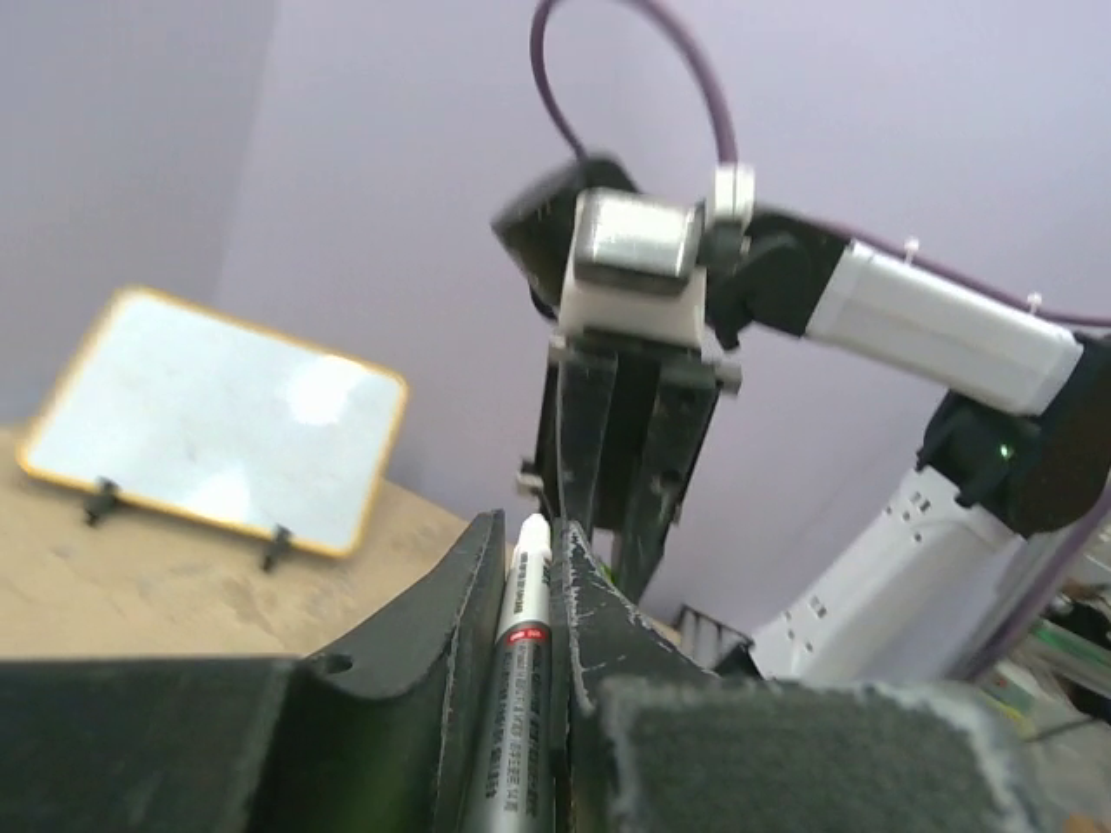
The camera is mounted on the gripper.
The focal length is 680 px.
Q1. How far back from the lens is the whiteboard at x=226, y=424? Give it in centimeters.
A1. 65.7

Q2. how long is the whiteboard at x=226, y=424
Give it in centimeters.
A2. 30.4

